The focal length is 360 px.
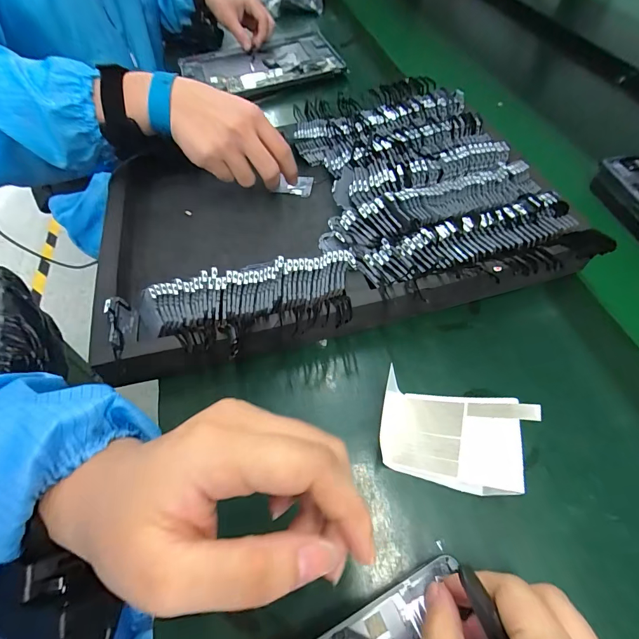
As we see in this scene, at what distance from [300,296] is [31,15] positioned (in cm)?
46.4

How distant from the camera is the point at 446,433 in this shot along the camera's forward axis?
25.3 centimetres

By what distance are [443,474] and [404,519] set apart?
40 mm

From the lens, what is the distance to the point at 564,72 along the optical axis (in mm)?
1196

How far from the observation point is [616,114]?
1.265 m

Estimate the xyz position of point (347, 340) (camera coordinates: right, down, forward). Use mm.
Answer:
(24, 18, 319)

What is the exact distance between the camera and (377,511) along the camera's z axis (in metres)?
0.246

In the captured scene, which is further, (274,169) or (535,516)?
(274,169)

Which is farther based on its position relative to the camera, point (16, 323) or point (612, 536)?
point (16, 323)

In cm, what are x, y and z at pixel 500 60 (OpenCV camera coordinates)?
(63.9, -91.3, 127.4)

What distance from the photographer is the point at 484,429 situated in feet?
0.787

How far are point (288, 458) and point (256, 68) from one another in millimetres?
692

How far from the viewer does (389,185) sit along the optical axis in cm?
36.3

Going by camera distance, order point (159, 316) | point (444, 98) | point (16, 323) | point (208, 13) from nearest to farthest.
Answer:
point (159, 316) → point (444, 98) → point (16, 323) → point (208, 13)

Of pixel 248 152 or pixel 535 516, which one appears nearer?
pixel 535 516

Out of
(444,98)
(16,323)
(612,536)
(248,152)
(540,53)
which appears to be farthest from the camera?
(540,53)

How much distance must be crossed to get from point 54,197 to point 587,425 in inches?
32.61

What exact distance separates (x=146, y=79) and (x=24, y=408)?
0.312 m

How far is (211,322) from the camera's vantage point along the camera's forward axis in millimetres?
289

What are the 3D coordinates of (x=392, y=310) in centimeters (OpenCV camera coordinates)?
(6.2, -0.7, 30.7)

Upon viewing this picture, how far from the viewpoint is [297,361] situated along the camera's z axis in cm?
31.7

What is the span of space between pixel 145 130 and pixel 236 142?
0.100 m

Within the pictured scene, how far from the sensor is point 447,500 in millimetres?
244
